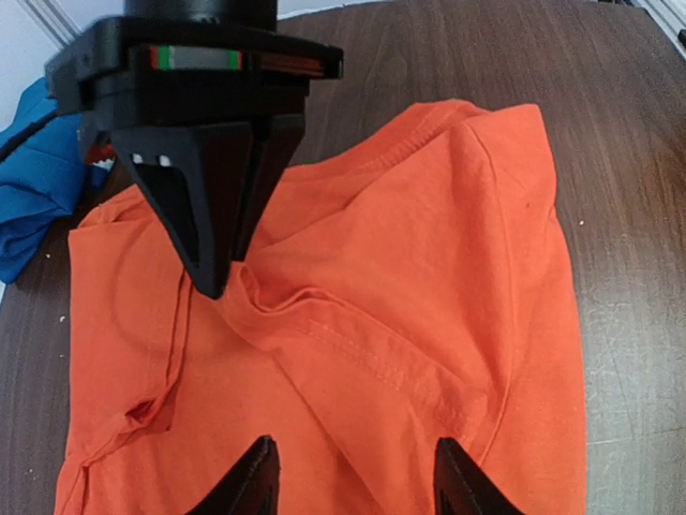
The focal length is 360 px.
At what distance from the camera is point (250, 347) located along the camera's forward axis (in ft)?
0.59

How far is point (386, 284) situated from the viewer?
0.17 meters

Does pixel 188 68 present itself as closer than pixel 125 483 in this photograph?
Yes

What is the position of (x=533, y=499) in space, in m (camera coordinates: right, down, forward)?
(0.079, 0.101, 0.122)

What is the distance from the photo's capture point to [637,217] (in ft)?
0.52

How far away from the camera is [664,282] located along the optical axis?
142 mm

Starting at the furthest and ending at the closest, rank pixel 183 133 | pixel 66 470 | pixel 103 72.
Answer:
pixel 66 470
pixel 183 133
pixel 103 72

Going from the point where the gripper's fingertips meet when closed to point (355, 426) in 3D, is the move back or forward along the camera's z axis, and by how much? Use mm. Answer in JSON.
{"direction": "forward", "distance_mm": 55}

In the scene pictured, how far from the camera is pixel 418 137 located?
199 mm

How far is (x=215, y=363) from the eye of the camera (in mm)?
180

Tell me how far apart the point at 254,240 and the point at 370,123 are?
0.348ft

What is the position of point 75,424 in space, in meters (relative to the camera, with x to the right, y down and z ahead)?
(-0.185, 0.104, 0.177)

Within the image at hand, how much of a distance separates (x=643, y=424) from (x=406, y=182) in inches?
6.76

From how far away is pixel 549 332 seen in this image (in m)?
0.14

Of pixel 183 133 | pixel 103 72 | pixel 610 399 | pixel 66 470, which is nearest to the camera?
pixel 103 72

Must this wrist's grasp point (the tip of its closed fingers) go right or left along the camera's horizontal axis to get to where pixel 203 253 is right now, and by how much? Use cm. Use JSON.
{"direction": "left", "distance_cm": 5.8}

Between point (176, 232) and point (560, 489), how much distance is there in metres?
0.20

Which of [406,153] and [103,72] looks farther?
[406,153]

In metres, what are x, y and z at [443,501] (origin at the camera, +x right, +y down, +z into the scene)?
(0.024, 0.062, 0.080)

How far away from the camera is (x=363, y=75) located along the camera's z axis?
0.804 feet

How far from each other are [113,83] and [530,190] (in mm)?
174

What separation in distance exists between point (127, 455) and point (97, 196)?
0.23 meters

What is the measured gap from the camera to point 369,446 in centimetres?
14.4

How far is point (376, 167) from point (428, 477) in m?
0.16

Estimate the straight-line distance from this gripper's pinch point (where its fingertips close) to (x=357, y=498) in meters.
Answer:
0.07

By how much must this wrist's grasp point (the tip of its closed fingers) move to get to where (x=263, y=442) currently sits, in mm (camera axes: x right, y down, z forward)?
(-25, -7, -7)

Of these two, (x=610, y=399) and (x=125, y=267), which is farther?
(x=125, y=267)
